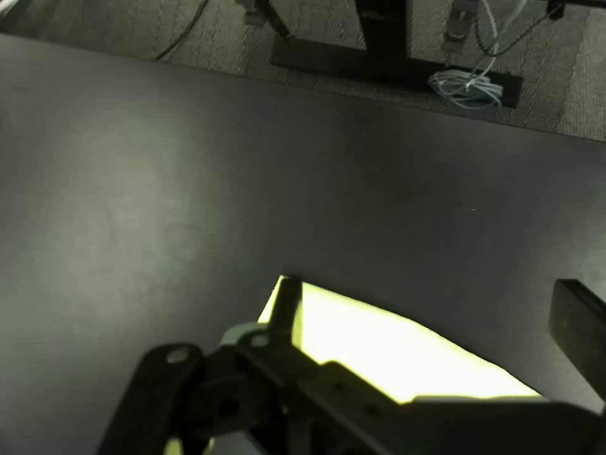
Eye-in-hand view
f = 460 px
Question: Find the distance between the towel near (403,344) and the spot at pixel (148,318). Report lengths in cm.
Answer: Around 30.0 centimeters.

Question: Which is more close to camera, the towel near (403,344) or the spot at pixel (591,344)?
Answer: The spot at pixel (591,344).

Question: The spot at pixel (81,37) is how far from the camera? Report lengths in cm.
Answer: Around 142.0 centimeters.

